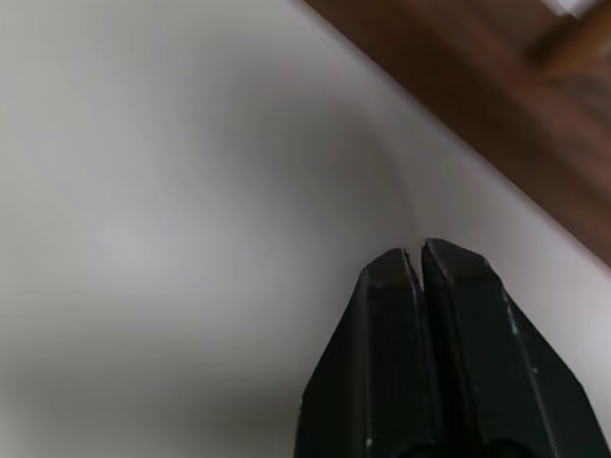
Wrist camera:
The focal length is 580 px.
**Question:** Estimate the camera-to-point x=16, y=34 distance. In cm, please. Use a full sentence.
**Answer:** From the lens, point x=16, y=34 is about 9.7 cm away.

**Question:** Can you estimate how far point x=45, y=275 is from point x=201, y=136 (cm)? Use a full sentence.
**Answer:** From point x=201, y=136 to point x=45, y=275 it is 3.2 cm.

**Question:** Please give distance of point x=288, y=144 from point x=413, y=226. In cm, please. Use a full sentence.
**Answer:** A straight line from point x=288, y=144 to point x=413, y=226 would be 2.7 cm long.

